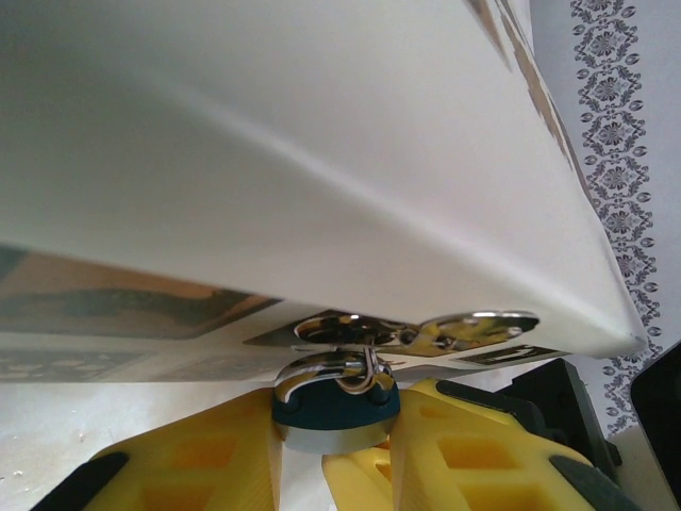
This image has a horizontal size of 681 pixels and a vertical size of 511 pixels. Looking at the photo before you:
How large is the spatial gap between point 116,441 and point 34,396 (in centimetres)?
2.9

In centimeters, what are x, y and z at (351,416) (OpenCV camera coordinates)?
(0.3, 2.9, 7.7)

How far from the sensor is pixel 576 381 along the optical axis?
0.160 metres

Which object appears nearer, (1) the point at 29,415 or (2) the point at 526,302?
(2) the point at 526,302

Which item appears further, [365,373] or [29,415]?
[29,415]

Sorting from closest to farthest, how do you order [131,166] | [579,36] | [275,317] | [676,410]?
[131,166] → [275,317] → [676,410] → [579,36]

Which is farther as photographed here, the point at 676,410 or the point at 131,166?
the point at 676,410

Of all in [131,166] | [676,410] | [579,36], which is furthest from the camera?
[579,36]

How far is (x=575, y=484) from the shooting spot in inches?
2.24

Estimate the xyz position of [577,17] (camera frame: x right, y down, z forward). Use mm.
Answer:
(335, -331, 568)

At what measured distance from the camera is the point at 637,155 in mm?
541

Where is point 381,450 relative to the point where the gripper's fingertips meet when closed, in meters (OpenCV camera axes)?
(0.013, 0.020, 0.023)

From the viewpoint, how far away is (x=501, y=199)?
6.3cm

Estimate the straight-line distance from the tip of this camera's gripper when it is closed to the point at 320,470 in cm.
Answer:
12.9

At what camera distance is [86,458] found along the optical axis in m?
0.127

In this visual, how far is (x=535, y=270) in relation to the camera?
69 mm

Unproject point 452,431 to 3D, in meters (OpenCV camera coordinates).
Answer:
(0.021, 0.030, 0.072)

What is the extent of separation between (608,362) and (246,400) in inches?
25.87

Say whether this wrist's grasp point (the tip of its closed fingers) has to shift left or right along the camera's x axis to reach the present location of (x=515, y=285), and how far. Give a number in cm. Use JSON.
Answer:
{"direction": "right", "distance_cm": 2.8}

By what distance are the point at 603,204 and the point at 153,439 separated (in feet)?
2.137

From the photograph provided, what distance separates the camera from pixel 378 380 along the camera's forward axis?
0.262 ft

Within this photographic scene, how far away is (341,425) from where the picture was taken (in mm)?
76

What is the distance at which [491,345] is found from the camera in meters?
0.104

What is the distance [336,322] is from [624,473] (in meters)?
0.137

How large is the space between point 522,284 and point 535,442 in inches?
1.03

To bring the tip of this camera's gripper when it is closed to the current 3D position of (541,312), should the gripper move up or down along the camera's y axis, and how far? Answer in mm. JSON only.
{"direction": "up", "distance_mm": 24}

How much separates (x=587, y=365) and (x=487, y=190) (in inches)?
26.18
